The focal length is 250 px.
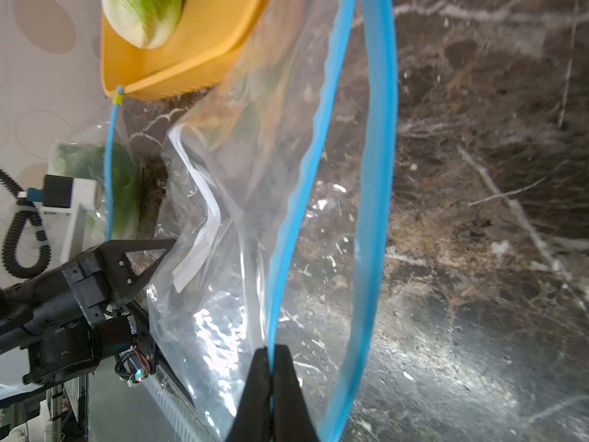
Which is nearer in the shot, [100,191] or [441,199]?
[441,199]

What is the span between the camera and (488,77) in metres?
0.162

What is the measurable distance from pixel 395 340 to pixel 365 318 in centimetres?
2.4

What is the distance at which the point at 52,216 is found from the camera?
238 mm

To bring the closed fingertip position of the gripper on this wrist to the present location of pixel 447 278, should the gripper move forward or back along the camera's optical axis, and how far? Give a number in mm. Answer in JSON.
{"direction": "forward", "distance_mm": 82}

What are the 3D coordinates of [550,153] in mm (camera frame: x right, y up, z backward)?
(139, 35, -149)

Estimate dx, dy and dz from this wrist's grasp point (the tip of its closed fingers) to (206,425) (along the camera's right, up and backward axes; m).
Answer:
(-0.114, -0.212, -0.235)

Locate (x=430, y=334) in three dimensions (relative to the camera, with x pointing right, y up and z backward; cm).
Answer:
(9.4, -7.4, -18.4)

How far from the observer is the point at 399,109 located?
0.190 m

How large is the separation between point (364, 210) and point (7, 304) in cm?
33.6

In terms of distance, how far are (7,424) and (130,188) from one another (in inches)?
50.14

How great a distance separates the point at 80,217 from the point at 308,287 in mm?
250

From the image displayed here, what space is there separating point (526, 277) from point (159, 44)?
1.641 ft

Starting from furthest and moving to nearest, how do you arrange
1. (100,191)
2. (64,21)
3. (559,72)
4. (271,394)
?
(64,21)
(100,191)
(559,72)
(271,394)

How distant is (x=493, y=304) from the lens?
165mm

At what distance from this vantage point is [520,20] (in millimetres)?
154

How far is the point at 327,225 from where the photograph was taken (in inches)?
8.82

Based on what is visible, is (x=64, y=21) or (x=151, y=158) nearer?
(x=151, y=158)

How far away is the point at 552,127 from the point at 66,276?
1.228ft

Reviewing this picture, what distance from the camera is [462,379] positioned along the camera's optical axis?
0.572 ft

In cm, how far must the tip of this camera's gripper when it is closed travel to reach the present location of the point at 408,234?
13.7

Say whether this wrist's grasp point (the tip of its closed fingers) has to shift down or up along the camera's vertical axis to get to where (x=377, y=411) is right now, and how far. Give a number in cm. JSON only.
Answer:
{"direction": "down", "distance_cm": 9.2}

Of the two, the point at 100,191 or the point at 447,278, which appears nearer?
the point at 447,278

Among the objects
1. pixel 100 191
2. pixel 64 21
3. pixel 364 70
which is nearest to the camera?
pixel 364 70

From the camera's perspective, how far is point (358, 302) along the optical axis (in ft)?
0.684

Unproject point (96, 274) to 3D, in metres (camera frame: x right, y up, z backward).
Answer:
(-0.198, -0.050, -0.228)

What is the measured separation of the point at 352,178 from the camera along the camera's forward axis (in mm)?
210
